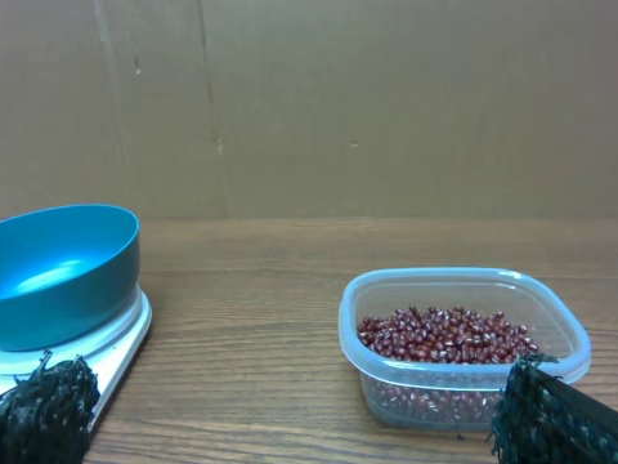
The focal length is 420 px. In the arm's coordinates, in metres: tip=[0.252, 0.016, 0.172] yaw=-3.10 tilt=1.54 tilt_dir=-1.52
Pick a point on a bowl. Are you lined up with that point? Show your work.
Bowl: pixel (44, 294)
Going straight down, the gripper lands: below the image
Gap right in the image: about -0.188 m
Gap up in the image: about 0.170 m
Image right, in the arm's axes = (cos(yaw), sin(yaw)) = (cos(-3.10), sin(-3.10)) = (-0.999, -0.042)
Image up, in the arm's axes = (-sin(yaw), cos(yaw)) = (0.042, -0.999)
Move = gap right * image right + gap up * image up = -0.188 * (-0.999, -0.042) + 0.170 * (0.042, -0.999) = (0.195, -0.162) m
New position = tip + move = (0.252, 0.016) + (0.195, -0.162) = (0.447, -0.146) m
Length of the move = sqrt(0.195^2 + (-0.162)^2) = 0.254 m
Lined up (within 0.02 m)? 0.254 >= 0.02, so no
